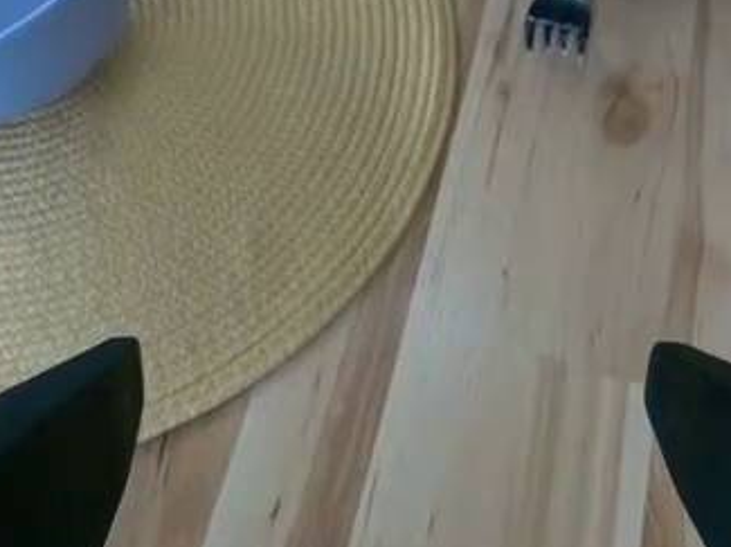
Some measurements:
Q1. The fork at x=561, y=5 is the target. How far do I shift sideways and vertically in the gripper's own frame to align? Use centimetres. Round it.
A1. Move the gripper 8 cm to the right and 5 cm up.

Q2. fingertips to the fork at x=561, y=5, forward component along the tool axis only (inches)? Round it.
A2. Approx. 9 in.

